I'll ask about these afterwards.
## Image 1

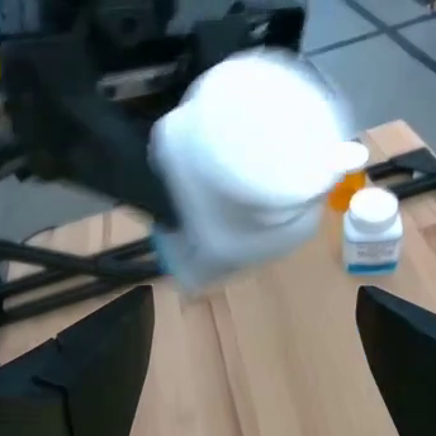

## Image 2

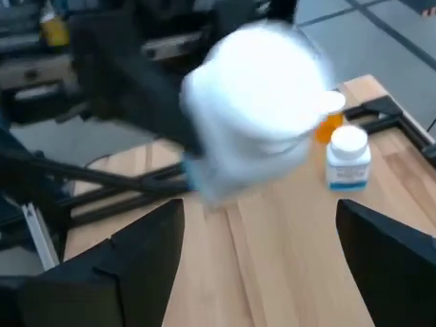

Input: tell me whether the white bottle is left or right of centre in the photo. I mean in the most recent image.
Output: Right.
